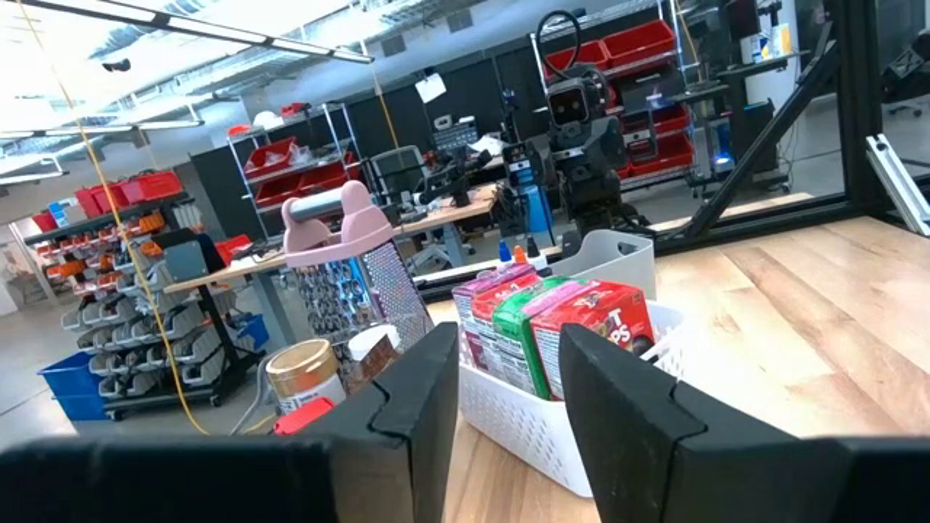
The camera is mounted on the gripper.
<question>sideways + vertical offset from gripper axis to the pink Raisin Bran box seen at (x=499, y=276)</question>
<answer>The gripper should go 16 millimeters right and 101 millimeters down.</answer>
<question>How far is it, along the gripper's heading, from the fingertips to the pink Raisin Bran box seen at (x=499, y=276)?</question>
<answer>It's 306 millimeters.</answer>
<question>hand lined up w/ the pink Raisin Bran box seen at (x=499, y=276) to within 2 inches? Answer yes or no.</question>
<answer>No</answer>
